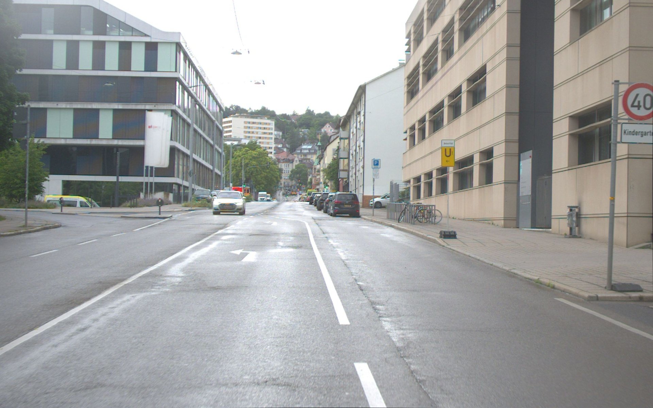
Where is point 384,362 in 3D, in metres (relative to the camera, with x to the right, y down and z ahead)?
(0.53, 1.43, 10.33)

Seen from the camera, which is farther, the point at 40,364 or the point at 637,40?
the point at 637,40

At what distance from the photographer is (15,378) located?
9.20 meters

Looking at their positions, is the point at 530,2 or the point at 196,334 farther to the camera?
the point at 530,2

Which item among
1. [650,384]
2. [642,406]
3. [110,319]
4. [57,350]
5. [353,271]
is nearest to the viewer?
[642,406]

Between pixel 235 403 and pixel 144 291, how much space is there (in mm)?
8944

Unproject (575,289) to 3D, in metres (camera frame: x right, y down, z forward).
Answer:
(4.00, 1.41, 18.55)

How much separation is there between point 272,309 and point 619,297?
220 inches

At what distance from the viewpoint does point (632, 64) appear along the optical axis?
33.1 m

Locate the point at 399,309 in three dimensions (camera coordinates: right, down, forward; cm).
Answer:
(97, 141, 1503)

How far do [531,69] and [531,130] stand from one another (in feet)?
10.3

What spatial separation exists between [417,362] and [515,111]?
42.0m

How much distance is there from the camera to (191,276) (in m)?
20.0

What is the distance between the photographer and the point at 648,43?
106 ft

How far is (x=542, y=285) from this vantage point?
779 inches

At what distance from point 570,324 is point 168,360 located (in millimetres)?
5793

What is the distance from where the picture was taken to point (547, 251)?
3029 centimetres

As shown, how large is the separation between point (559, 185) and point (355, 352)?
34.9 m

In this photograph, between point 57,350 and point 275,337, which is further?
point 275,337

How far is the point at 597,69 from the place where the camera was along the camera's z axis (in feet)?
121

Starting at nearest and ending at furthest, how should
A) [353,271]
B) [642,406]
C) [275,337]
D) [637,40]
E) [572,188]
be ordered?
[642,406], [275,337], [353,271], [637,40], [572,188]

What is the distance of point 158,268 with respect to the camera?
2145cm

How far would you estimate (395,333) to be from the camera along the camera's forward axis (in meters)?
12.4
